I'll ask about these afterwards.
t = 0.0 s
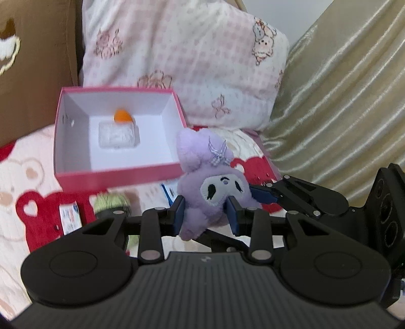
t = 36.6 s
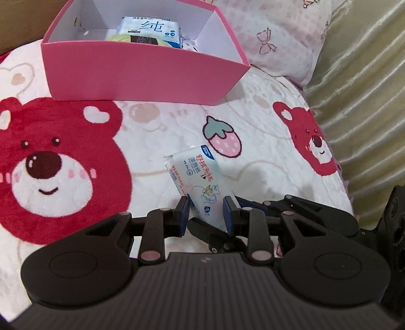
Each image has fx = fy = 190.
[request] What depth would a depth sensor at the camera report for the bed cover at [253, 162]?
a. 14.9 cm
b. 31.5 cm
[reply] b
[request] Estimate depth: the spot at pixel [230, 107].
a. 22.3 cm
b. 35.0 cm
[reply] b
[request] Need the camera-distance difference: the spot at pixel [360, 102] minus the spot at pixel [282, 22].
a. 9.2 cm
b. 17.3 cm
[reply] b
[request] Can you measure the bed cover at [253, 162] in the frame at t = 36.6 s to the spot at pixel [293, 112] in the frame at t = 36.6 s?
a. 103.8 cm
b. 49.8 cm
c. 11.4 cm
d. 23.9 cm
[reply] d
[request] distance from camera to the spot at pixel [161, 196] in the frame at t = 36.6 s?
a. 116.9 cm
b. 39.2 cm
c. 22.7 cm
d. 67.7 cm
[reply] c
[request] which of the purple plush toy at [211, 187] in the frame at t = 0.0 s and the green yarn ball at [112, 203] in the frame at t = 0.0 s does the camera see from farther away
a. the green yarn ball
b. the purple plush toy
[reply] a
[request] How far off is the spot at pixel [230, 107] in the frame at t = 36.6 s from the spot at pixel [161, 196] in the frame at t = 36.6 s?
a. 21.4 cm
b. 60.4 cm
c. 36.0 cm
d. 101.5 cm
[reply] a
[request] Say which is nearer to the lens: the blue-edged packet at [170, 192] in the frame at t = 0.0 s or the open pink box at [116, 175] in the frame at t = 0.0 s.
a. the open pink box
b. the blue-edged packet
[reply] a
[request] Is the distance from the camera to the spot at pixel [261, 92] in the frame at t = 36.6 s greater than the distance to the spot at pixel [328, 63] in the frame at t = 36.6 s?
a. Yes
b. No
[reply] b
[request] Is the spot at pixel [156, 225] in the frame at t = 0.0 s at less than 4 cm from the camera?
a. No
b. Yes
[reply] a
